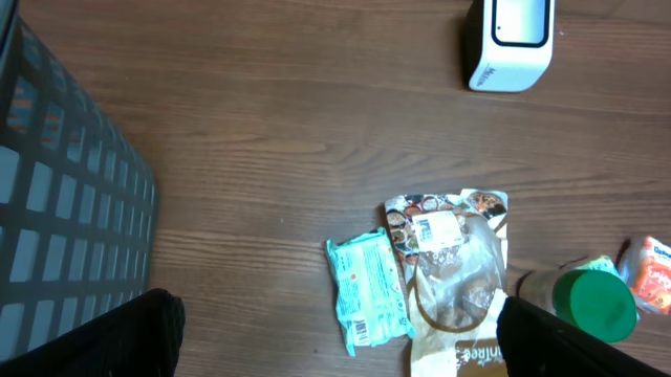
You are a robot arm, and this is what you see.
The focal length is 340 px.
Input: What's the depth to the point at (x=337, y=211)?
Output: ~40.6 centimetres.
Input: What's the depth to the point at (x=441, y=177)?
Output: ~42.7 centimetres.
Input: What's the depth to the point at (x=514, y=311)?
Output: ~8.8 centimetres.
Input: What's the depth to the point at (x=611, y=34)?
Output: ~50.5 centimetres.
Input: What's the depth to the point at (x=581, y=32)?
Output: ~50.1 centimetres.
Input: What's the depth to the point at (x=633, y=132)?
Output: ~46.5 centimetres.
